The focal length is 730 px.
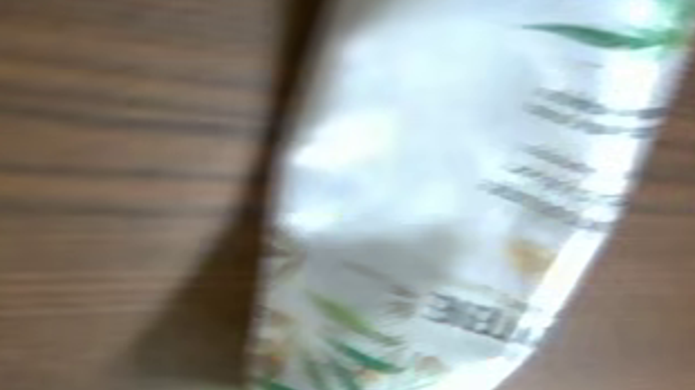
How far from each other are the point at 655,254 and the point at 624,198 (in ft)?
0.096

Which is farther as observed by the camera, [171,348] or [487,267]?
[171,348]

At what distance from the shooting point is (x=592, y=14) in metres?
0.125

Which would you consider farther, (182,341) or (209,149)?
(182,341)

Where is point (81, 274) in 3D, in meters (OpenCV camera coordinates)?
(-0.056, 0.017, 0.149)

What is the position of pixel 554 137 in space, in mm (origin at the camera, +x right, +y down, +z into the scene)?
(37, -10, 136)

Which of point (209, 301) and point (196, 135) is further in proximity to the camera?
point (209, 301)

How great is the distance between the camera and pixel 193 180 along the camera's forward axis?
14.9 centimetres

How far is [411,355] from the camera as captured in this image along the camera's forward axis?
151 millimetres

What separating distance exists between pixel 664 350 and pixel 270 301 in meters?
0.158

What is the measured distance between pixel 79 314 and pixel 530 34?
10.7 centimetres

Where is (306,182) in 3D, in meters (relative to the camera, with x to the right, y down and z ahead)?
(-0.009, -0.003, 0.149)

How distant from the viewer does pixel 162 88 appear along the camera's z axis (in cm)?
13.7

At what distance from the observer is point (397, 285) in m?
0.150

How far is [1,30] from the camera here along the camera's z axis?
11.9cm

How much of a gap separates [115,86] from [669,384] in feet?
0.726

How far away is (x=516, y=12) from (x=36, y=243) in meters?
0.101

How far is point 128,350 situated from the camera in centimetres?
16.3

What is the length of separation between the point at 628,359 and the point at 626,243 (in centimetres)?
5.1

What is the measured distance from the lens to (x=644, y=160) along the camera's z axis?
20.4cm

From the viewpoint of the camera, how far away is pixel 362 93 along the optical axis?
0.457ft
